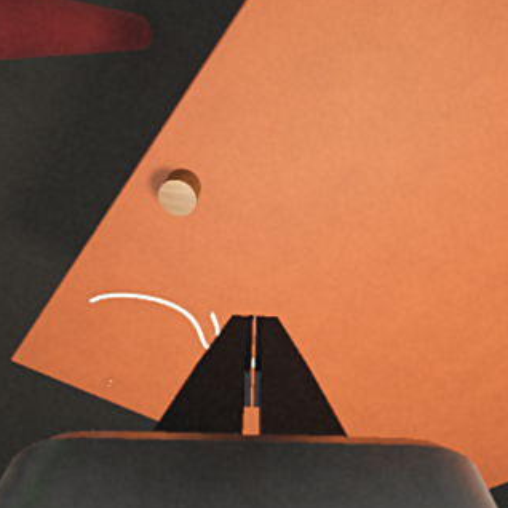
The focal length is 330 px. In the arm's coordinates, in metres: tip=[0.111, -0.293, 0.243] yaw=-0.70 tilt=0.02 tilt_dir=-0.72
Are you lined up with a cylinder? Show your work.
Cylinder: at (179, 192)
Where the gripper would land: (255, 136)
Offset right in the picture ≈ -0.082 m
Offset up in the picture ≈ -0.052 m
Picture right, in the arm's axes = (cos(yaw), sin(yaw)) = (cos(-0.70), sin(-0.70)) = (0.765, -0.644)
Picture up, in the arm's axes = (-sin(yaw), cos(yaw)) = (0.644, 0.765)
Move = offset right * picture right + offset up * picture up = -0.082 * (0.765, -0.644) + (-0.052) * (0.644, 0.765) = (-0.096, 0.013) m
Goal = tip + move = (0.111, -0.293) + (-0.096, 0.013) = (0.015, -0.280) m
Length of the move = sqrt((-0.096)^2 + 0.013^2) = 0.097 m
Lined up (within 0.02 m)? 0.097 >= 0.02, so no
